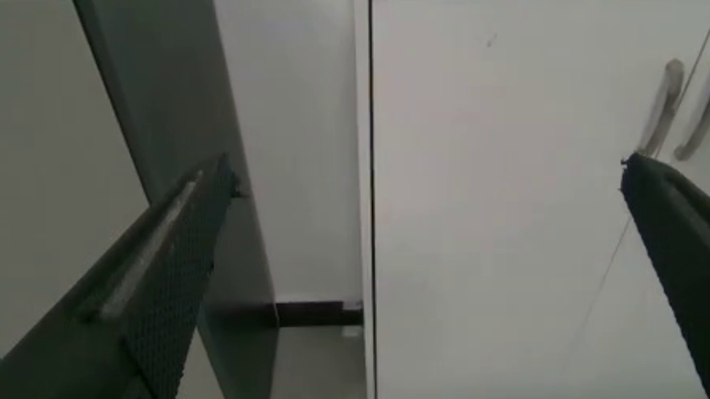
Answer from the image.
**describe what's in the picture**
A close view of pale white cabinet doors with curved handles at the upper right, a greyish-green panel edge on the left, and two dark gripper fingers reaching in from the sides.

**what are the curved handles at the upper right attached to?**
the white cabinet doors

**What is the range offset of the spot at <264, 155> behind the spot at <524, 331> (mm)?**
about 142 mm

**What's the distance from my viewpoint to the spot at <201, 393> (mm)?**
about 605 mm

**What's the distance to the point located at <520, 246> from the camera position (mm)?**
about 447 mm

